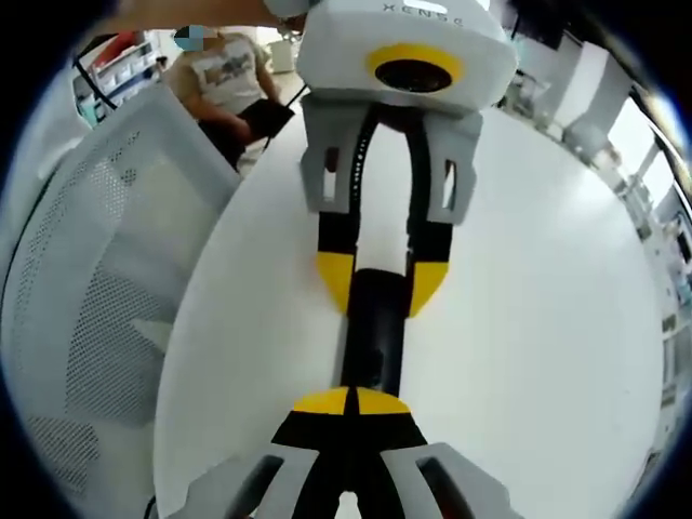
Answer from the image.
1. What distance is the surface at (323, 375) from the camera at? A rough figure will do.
That's 5 inches.
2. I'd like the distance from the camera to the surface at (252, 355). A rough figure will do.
6 inches or so.
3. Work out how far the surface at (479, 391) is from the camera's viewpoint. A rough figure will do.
It's about 5 inches away.
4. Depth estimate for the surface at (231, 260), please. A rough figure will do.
It's roughly 7 inches from the lens.
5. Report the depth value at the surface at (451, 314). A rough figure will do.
That's 6 inches.
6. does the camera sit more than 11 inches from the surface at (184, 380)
No.
